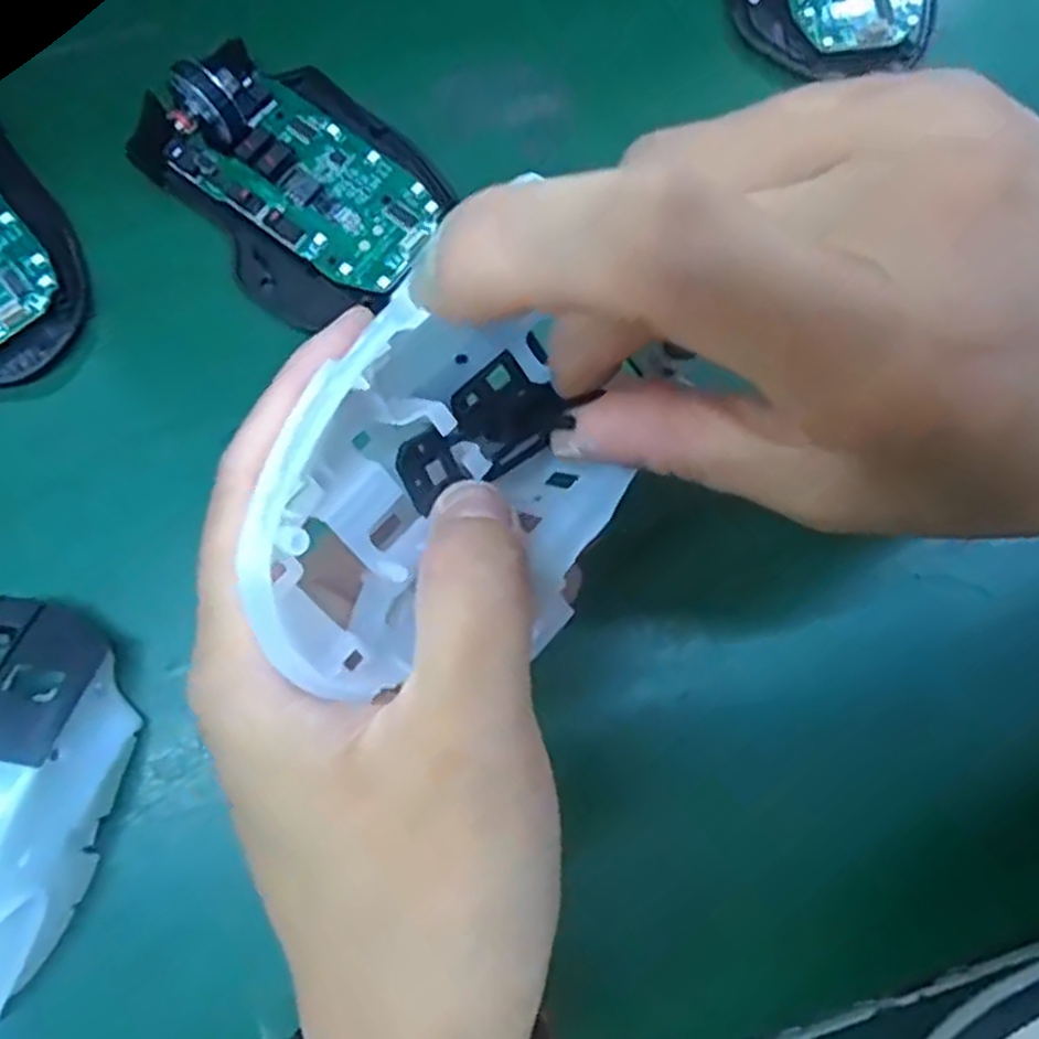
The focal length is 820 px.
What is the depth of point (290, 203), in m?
0.256
